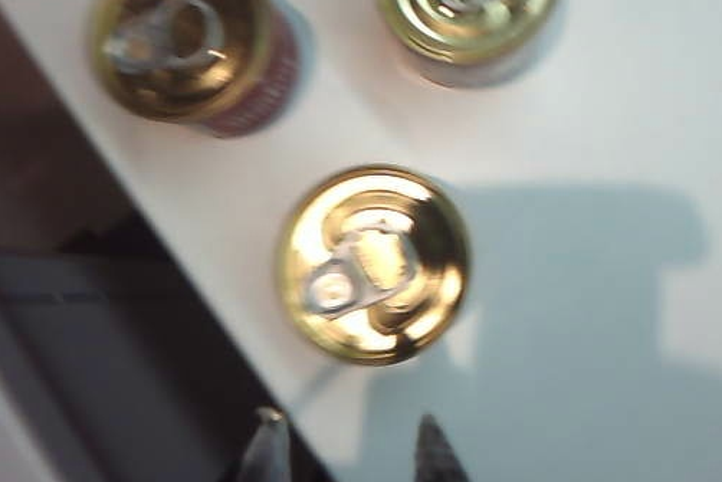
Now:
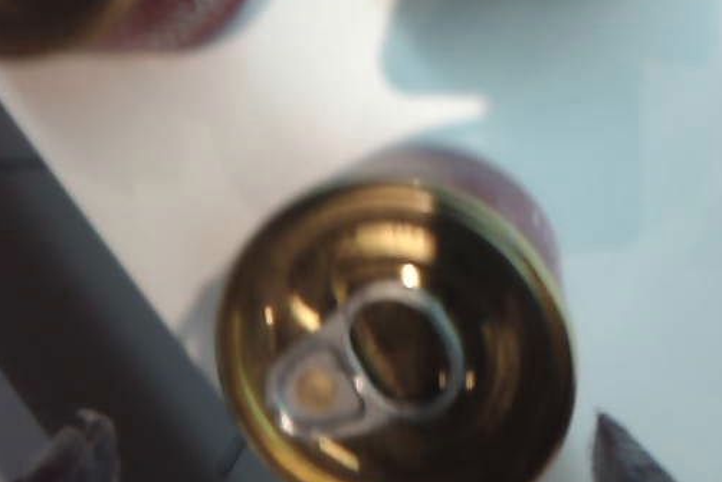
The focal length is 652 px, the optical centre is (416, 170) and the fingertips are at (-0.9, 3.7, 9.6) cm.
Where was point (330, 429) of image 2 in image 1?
[341, 312]
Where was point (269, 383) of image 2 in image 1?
[304, 290]
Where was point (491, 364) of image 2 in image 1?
[435, 264]
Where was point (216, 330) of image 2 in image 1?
[273, 261]
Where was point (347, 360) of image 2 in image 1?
[352, 269]
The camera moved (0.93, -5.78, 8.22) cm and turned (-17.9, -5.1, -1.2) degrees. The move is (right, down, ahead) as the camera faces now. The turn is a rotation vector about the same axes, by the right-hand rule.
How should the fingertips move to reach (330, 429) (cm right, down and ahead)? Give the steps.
Match in image 1: (341, 312)
Lens distortion: small
Without the rotation = (341, 312) rotated by (17.9, 5.1, 1.2) degrees = (400, 105)
Shift in y = 105 − 429 = -324 px
Pixels from centre = 105 − 170 = -65 px
Depth = (focal length × move down − pixels from centre × move ahead) / shift = (652 × (-5.78) − (-65) × 8.22) / (-324) = (-3768.56 − (-534.3)) / (-324) = -3234.26 / (-324) = 10.0 cm
Right of the camera = (x − centre x) × depth / focal length = (330 − 416) × 10.0 / 652 = -1.3 cm
Down from the camera = (y − centre y) × depth / focal length = (429 − 170) × 10.0 / 652 = 4.0 cm
From the fingertips = (right, down, depth) − fingertips = (-1.3, 4.0, 10.0) − (-0.9, 3.7, 9.6) = (-0.4, 0.3, 0.4) cm
Would the fingertips close on that exact spot? yes
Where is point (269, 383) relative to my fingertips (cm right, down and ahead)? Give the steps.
Match in image 1: (304, 290)
Lens distortion: small
Without the rotation = (304, 290) rotated by (17.9, 5.1, 1.2) degrees = (364, 82)
Shift in y = 82 − 383 = -301 px
Pixels from centre = 82 − 170 = -88 px
Depth = (focal length × move down − pixels from centre × move ahead) / shift = (652 × (-5.78) − (-88) × 8.22) / (-301) = (-3768.56 − (-723.36)) / (-301) = -3045.2 / (-301) = 10.1 cm
Right of the camera = (x − centre x) × depth / focal length = (269 − 416) × 10.1 / 652 = -2.3 cm
Down from the camera = (y − centre y) × depth / focal length = (383 − 170) × 10.1 / 652 = 3.3 cm
From the fingertips = (right, down, depth) − fingertips = (-2.3, 3.3, 10.1) − (-0.9, 3.7, 9.6) = (-1.4, -0.4, 0.5) cm
Would the fingertips close on that exact spot? maybe
